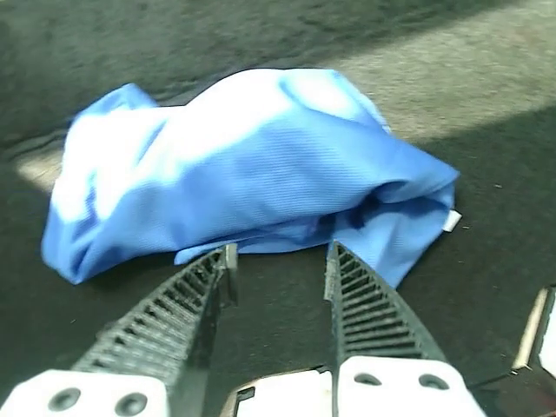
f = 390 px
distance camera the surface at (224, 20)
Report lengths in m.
roughly 0.274 metres
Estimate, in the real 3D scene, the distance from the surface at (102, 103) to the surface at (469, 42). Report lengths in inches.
roughly 9.8 inches
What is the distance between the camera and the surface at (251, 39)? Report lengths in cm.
roughly 27.3 centimetres
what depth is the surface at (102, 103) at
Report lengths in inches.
roughly 10.5 inches
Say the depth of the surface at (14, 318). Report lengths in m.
roughly 0.280 metres
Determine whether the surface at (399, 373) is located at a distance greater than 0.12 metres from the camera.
no
